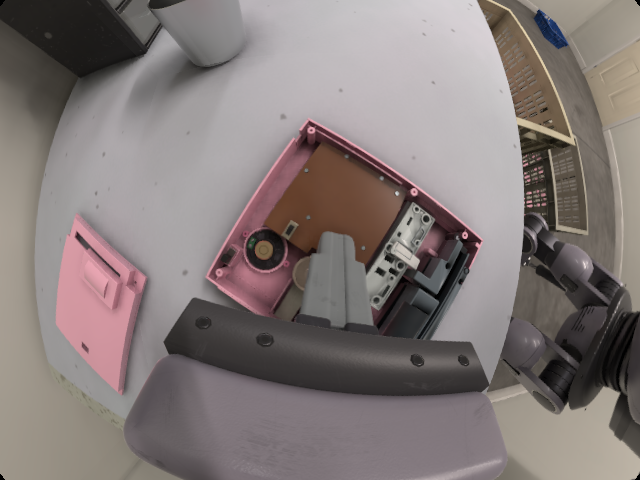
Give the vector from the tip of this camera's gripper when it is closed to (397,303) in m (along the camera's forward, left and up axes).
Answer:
(0.012, -0.048, -0.039)

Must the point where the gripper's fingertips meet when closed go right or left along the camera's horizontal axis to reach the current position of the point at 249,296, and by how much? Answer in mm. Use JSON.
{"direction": "left", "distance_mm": 61}

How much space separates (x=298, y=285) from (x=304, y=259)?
0.72 inches

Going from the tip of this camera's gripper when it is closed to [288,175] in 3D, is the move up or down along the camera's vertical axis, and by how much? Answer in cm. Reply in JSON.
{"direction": "up", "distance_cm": 5.6}

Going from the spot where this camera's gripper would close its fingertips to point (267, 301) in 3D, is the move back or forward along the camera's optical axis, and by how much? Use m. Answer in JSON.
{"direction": "forward", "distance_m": 0.019}

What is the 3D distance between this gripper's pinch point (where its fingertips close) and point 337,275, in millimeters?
46

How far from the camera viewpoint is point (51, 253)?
0.166 metres

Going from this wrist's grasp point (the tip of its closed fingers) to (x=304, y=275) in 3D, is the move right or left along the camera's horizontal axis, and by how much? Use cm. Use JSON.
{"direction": "left", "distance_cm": 1.9}

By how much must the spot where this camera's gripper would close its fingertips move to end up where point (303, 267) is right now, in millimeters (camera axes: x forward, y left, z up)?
(10, 20, -11)

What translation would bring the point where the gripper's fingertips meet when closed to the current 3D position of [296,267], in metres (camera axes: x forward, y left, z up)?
(0.007, 0.025, -0.011)

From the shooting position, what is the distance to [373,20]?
18.0 cm

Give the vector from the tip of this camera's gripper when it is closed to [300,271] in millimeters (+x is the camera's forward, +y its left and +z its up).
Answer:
(9, 22, -14)

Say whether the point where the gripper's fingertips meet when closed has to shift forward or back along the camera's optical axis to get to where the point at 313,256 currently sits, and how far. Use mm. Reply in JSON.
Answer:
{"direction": "back", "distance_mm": 36}

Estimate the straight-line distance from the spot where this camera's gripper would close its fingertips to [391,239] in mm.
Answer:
44

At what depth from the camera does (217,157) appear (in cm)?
17.4

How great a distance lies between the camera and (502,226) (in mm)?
181

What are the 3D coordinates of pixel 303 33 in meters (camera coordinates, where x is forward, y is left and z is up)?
(0.178, 0.017, 0.209)

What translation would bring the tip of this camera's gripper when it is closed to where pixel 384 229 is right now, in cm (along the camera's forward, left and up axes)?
(1.1, -3.7, 1.5)
